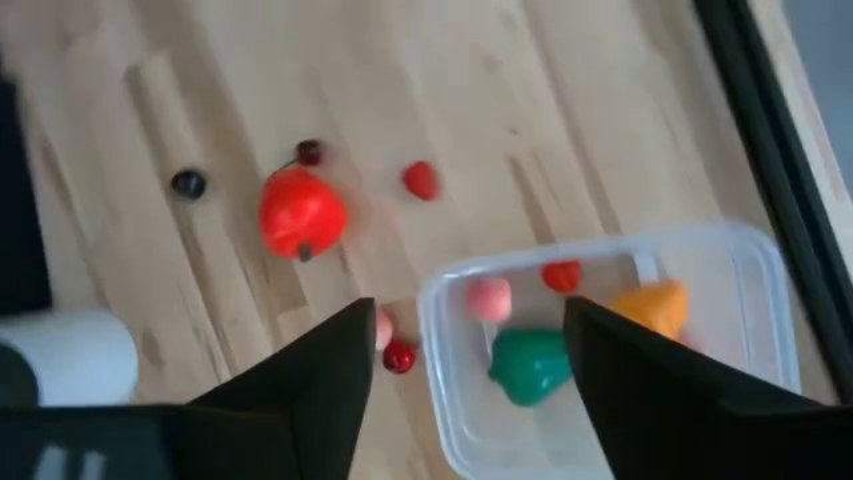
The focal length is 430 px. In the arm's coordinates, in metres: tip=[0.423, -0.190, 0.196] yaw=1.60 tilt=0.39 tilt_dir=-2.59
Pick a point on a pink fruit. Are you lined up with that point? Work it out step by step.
Pink fruit: pixel (489, 294)
Where the gripper would land: (508, 261)
Error right in the image ≈ -0.011 m
Error up in the image ≈ -0.020 m
Image right, in the arm's axes = (cos(yaw), sin(yaw)) = (cos(1.60), sin(1.60)) = (-0.029, 1.000)
Image up, in the arm's axes = (-sin(yaw), cos(yaw)) = (-1.000, -0.029)
Move = error right × image right + error up × image up = -0.011 × (-0.029, 1.000) + (-0.020) × (-1.000, -0.029) = (0.020, -0.010) m
New position = tip + move = (0.423, -0.190) + (0.020, -0.010) = (0.443, -0.200) m
Length of the move = √(0.020² + (-0.010)²) = 0.022 m
Lined up (within 0.02 m)? 0.022 ≥ 0.02, so no
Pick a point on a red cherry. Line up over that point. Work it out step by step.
Red cherry: pixel (397, 354)
Where the gripper would land: (508, 261)
Error right in the image ≈ -0.076 m
Error up in the image ≈ -0.066 m
Image right, in the arm's axes = (cos(yaw), sin(yaw)) = (cos(1.60), sin(1.60)) = (-0.029, 1.000)
Image up, in the arm's axes = (-sin(yaw), cos(yaw)) = (-1.000, -0.029)
Move = error right × image right + error up × image up = -0.076 × (-0.029, 1.000) + (-0.066) × (-1.000, -0.029) = (0.068, -0.074) m
New position = tip + move = (0.423, -0.190) + (0.068, -0.074) = (0.491, -0.264) m
Length of the move = √(0.068² + (-0.074)²) = 0.100 m
Lined up already (within 0.02 m)? 0.100 ≥ 0.02, so no
